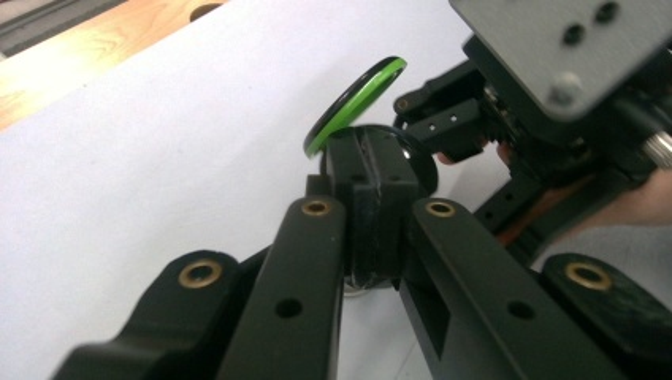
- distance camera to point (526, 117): 4 inches
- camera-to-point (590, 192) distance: 5 inches
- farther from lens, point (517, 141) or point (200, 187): Point (200, 187)
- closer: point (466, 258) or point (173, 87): Point (466, 258)
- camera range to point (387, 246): 4 inches
